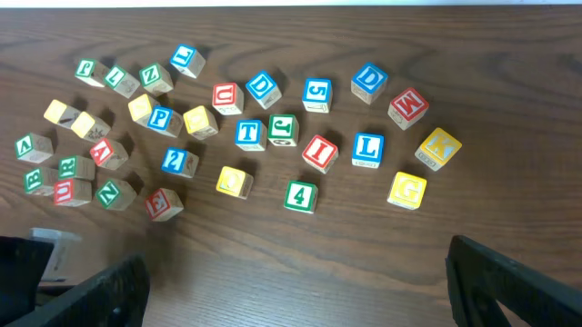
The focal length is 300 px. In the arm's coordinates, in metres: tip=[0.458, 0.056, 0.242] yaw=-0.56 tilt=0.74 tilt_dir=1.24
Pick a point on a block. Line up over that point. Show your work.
Block: pixel (441, 145)
Going straight down, the gripper lands at: (333, 257)
Gap right in the image ≈ 0.117 m
Gap up in the image ≈ 0.111 m
Image right, in the arm's axes = (cos(yaw), sin(yaw)) = (cos(-0.56), sin(-0.56)) = (0.847, -0.531)
Image up, in the arm's axes = (-sin(yaw), cos(yaw)) = (0.531, 0.847)
Move = gap right * image right + gap up * image up = 0.117 * (0.847, -0.531) + 0.111 * (0.531, 0.847) = (0.158, 0.032) m
Target = tip + move = (0.458, 0.056) + (0.158, 0.032) = (0.616, 0.088) m
Length of the move = sqrt(0.158^2 + 0.032^2) = 0.161 m
Lined up before moving (within 0.02 m)? 0.161 >= 0.02, so no
